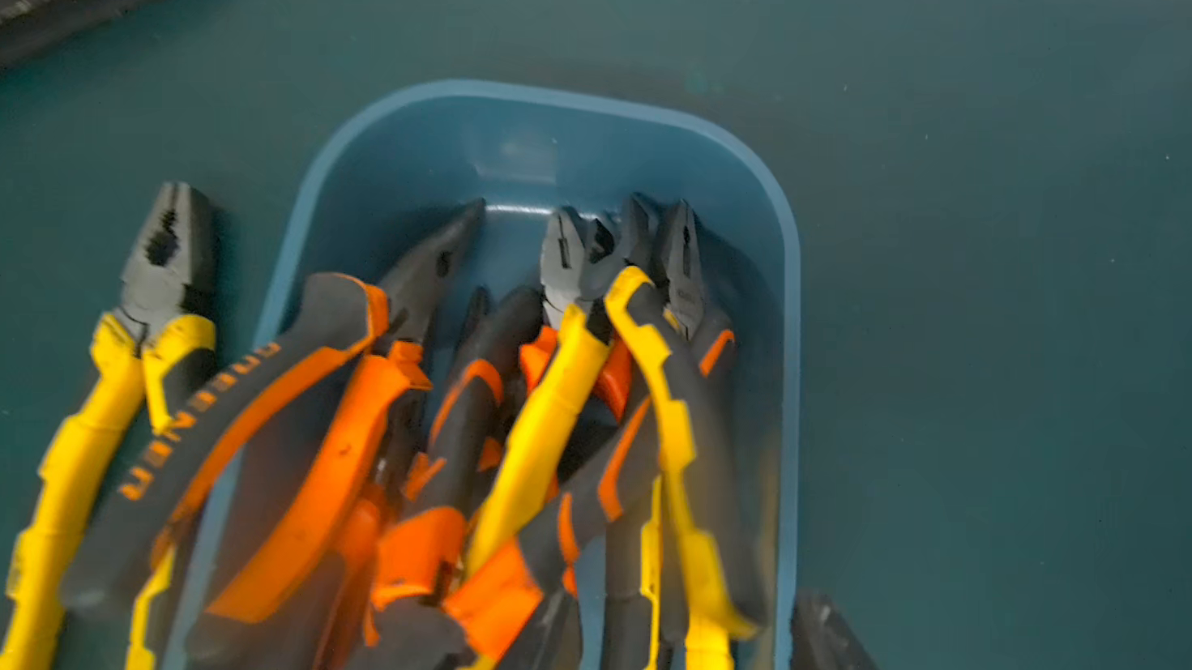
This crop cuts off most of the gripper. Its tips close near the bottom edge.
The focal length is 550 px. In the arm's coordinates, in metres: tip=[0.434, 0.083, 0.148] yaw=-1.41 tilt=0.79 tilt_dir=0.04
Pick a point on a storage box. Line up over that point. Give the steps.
Storage box: pixel (534, 125)
Where the gripper would land: (639, 580)
Gap right in the picture ≈ -0.045 m
Gap up in the picture ≈ 0.152 m
Picture right, in the arm's axes = (cos(yaw), sin(yaw)) = (cos(-1.41), sin(-1.41)) = (0.160, -0.987)
Picture up, in the arm's axes = (-sin(yaw), cos(yaw)) = (0.987, 0.160)
Move = gap right · picture right + gap up · picture up = -0.045 · (0.160, -0.987) + 0.152 · (0.987, 0.160) = (0.143, 0.069) m
Goal = tip + move = (0.434, 0.083) + (0.143, 0.069) = (0.577, 0.152) m
Distance to move = √(0.143² + 0.069²) = 0.159 m
Lined up before moving (within 0.02 m)? 0.159 ≥ 0.02, so no
